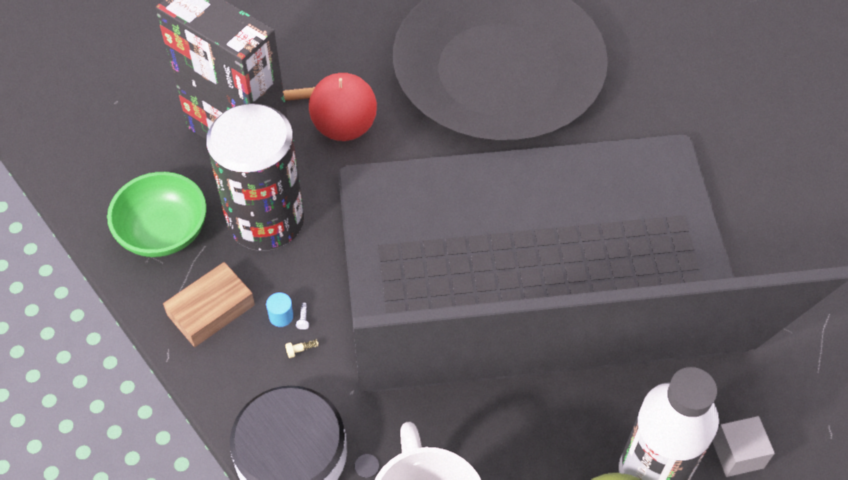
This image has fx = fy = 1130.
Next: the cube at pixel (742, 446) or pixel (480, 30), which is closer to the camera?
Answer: cube at pixel (742, 446)
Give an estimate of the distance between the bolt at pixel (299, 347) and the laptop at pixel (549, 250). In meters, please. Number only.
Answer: 0.223
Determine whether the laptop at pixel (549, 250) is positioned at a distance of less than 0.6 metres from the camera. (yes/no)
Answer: No
